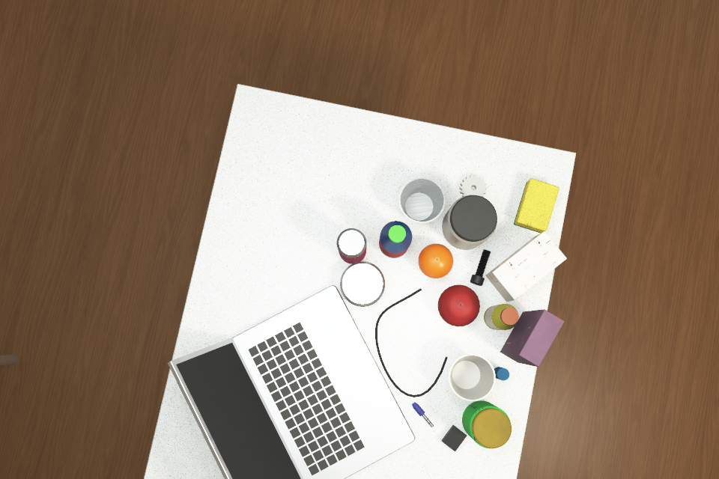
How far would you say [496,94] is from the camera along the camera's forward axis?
2.36 metres

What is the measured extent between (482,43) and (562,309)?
2.781 ft

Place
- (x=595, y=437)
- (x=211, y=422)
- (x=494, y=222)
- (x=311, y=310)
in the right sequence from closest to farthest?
(x=211, y=422)
(x=494, y=222)
(x=311, y=310)
(x=595, y=437)

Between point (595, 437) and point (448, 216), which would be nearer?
point (448, 216)

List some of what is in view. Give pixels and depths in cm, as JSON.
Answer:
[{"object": "box", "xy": [532, 337], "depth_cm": 129.0}, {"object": "bottle", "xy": [395, 239], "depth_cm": 134.1}]

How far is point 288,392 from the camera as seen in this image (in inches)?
56.97

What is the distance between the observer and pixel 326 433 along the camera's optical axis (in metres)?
1.44

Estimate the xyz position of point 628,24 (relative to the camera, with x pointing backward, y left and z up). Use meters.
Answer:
(-2.381, -0.831, 0.667)

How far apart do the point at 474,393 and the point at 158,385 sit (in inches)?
46.21

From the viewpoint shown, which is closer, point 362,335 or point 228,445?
point 228,445

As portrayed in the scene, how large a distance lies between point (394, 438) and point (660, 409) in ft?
3.78

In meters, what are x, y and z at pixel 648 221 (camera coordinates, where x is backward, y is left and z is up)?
(-2.308, -0.867, 0.055)

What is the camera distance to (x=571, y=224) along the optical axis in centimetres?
230.8

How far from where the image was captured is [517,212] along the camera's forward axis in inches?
58.80

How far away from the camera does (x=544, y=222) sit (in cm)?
145.6

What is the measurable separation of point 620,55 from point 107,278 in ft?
5.59

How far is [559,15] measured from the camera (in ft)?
7.83

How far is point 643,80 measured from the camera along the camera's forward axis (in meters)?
2.36
